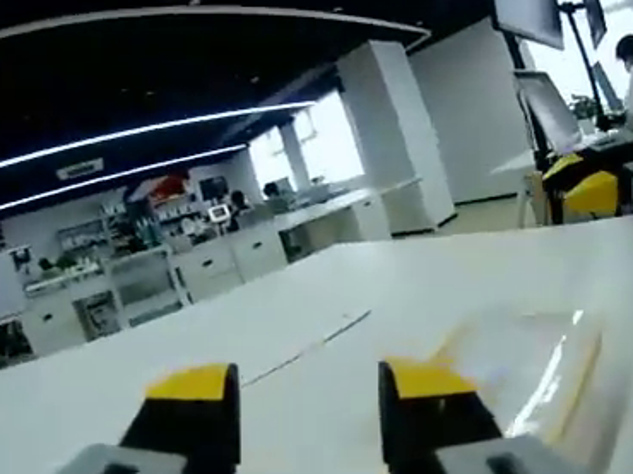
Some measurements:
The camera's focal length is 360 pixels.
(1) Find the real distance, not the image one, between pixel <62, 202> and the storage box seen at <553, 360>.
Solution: 6.20m
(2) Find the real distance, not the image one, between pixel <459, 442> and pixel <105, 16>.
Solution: 2.89m
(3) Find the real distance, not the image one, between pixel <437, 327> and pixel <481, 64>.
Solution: 4.91m
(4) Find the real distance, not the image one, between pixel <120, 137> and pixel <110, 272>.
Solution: 3.09m
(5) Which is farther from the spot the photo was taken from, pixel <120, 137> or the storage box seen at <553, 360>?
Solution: Pixel <120, 137>
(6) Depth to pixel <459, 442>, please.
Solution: 0.07m
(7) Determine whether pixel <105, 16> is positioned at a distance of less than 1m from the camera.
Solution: Nope
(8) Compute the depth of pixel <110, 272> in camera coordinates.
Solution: 1.96m
